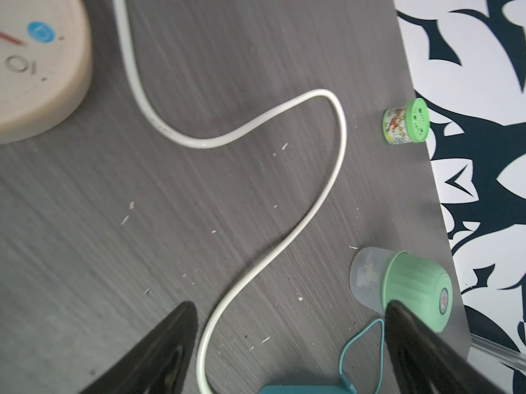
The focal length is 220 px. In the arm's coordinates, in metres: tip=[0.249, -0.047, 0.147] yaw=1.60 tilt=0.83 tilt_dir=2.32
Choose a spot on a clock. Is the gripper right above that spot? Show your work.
Clock: pixel (27, 38)
Where the gripper would land: (193, 255)
Error right in the picture: about -0.095 m
Error up in the picture: about 0.125 m
Picture right, in the arm's axes = (cos(yaw), sin(yaw)) = (cos(1.60), sin(1.60)) = (-0.029, 1.000)
Picture up, in the arm's axes = (-sin(yaw), cos(yaw)) = (-1.000, -0.029)
Move = error right * picture right + error up * picture up = -0.095 * (-0.029, 1.000) + 0.125 * (-1.000, -0.029) = (-0.122, -0.099) m
Goal = tip + move = (0.249, -0.047) + (-0.122, -0.099) = (0.127, -0.146) m
Length of the move = sqrt((-0.122)^2 + (-0.099)^2) = 0.157 m
Lined up (within 0.02 m)? 0.157 >= 0.02, so no
